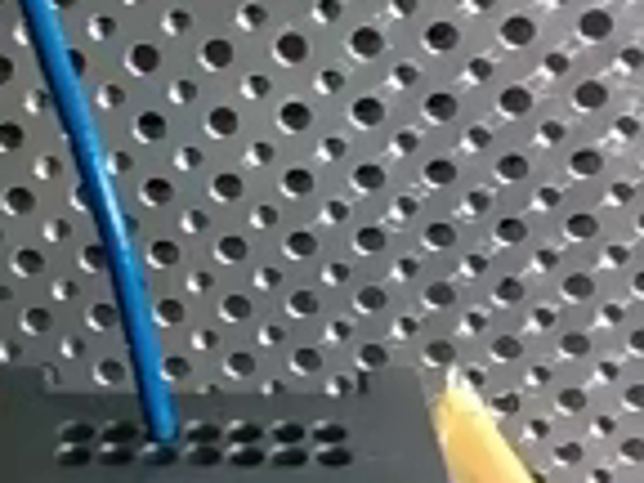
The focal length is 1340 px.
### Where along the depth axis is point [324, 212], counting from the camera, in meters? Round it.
The camera is separated from point [324, 212] by 0.39 meters.

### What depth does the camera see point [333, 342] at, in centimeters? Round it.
The camera sees point [333, 342] at a depth of 41 centimeters.

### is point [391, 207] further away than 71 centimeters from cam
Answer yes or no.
No.

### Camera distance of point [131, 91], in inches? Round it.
The estimated depth of point [131, 91] from the camera is 14 inches.

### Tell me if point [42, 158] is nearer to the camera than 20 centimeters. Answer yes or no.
No.

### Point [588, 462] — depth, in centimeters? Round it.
From where the picture was taken, point [588, 462] is about 44 centimeters away.

